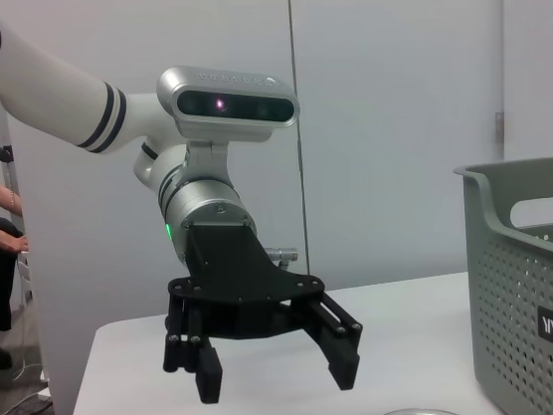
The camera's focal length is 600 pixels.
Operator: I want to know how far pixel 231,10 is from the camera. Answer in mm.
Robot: Its depth is about 822 mm.
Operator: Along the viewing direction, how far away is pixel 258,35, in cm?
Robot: Roughly 83.1 cm from the viewpoint.
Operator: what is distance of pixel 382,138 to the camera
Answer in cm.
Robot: Looks like 87.5 cm.
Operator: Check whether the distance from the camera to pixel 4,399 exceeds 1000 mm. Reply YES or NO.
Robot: YES
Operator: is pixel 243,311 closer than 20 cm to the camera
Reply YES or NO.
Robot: NO
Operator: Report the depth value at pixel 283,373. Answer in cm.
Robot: Its depth is about 61.0 cm.
